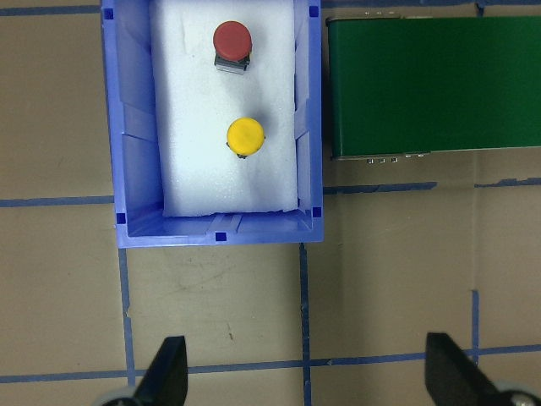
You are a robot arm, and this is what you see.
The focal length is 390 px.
Compared with the fingertips, the yellow button at column 245, row 133 sits off to the side by 41 mm left.
The TCP, moving up or down in the tool frame to center on the yellow button at column 245, row 133, needs to go 105 mm up.
